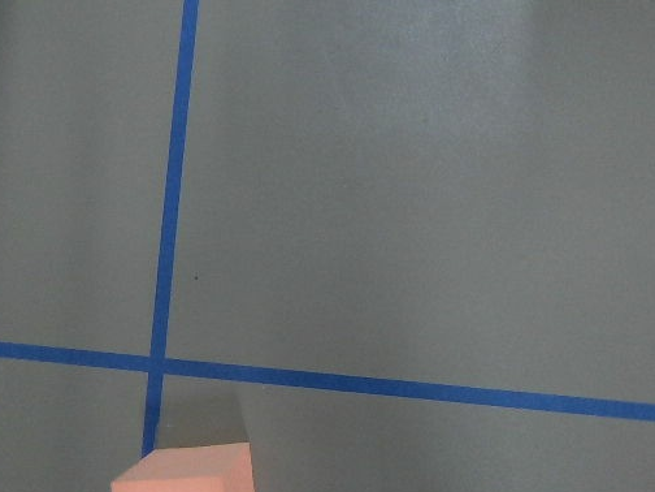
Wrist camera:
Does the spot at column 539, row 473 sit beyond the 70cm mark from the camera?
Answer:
no
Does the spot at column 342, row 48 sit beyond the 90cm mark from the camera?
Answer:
no
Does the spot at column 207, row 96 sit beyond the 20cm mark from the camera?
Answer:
yes
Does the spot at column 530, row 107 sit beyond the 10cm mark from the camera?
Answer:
yes
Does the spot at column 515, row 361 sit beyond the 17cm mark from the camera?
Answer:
yes
